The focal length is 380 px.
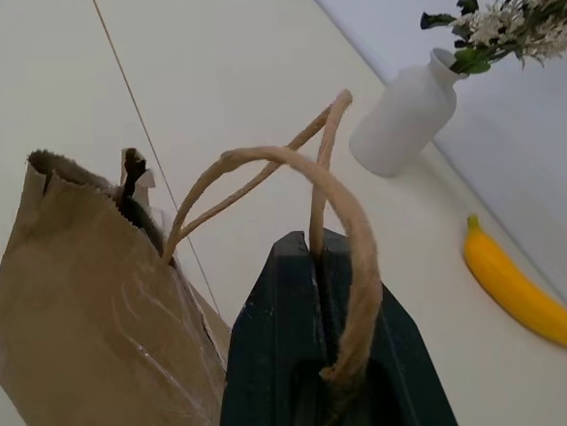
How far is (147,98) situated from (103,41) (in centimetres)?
10.1

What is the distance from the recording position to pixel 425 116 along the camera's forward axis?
0.41 m

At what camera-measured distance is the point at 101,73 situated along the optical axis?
387 millimetres

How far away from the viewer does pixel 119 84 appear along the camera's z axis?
387mm

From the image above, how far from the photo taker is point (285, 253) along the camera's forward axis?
0.08 meters

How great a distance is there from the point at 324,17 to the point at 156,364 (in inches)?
28.58

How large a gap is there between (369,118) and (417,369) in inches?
16.85

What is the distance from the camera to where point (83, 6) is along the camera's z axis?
44.2cm

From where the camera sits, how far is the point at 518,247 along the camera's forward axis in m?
0.52

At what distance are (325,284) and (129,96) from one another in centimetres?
37.7

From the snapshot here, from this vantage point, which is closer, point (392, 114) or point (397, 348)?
point (397, 348)

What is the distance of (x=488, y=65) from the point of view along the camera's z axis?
350 mm

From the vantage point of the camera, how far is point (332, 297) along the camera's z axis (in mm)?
68

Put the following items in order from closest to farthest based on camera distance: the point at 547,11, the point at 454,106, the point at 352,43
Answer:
1. the point at 547,11
2. the point at 454,106
3. the point at 352,43

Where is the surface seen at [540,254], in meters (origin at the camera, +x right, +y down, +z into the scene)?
(0.324, 0.052, 0.491)

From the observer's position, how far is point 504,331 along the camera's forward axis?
40.7cm

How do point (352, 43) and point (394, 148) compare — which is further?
point (352, 43)

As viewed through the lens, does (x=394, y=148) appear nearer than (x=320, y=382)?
No

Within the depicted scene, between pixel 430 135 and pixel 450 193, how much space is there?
0.434 feet

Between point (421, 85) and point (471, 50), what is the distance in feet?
0.22

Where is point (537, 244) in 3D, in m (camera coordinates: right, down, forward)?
(0.321, 0.039, 0.492)

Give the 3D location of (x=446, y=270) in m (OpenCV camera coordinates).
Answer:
(0.180, 0.063, 0.429)

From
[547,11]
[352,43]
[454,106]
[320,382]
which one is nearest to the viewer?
[320,382]
